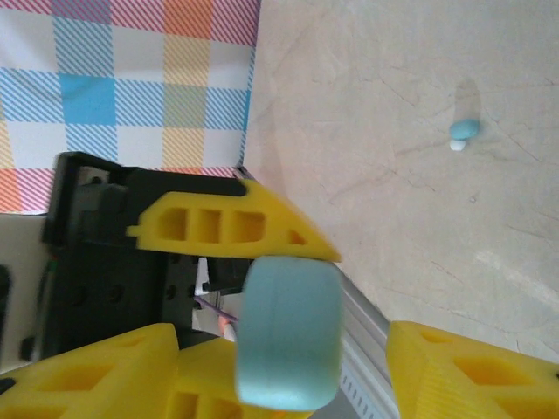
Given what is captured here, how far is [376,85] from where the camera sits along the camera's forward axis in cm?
36.8

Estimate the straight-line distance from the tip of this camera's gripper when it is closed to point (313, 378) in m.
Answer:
0.015

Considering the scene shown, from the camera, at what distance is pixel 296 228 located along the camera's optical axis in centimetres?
10.4

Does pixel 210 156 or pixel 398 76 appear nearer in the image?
pixel 398 76

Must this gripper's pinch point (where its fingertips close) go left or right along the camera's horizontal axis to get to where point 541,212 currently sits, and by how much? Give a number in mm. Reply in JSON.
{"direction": "right", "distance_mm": 180}

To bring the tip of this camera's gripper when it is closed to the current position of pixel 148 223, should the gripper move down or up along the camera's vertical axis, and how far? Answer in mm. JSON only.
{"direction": "up", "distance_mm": 31}

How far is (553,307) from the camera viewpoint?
0.229 metres

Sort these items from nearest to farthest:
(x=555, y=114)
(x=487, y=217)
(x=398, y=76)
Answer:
1. (x=555, y=114)
2. (x=487, y=217)
3. (x=398, y=76)

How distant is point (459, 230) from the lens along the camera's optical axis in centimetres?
28.8

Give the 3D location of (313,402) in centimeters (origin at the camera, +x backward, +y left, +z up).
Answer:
(-8.4, -0.9, -4.7)

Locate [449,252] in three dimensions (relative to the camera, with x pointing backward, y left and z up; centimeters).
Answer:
(-29.8, -15.2, -3.7)

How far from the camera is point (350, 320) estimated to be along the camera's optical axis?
0.434 meters

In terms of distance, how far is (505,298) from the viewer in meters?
0.257

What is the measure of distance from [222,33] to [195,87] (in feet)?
0.382

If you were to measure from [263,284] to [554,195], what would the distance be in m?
0.235

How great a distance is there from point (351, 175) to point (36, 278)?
1.158ft

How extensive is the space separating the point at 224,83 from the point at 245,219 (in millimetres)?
668

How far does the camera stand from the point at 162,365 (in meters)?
0.082

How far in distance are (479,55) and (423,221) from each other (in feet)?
0.473

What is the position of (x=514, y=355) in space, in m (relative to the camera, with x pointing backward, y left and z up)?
(-0.070, -0.049, -0.030)

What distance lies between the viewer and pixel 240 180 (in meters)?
0.108

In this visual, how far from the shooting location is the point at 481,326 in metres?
0.276

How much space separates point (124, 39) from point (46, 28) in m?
0.117

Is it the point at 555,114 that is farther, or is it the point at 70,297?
the point at 555,114

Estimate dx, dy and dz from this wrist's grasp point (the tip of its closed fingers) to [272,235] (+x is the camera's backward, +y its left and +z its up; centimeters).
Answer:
(-1.1, 0.3, 2.8)

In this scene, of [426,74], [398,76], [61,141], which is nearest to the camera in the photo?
[426,74]

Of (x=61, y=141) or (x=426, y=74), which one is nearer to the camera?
(x=426, y=74)
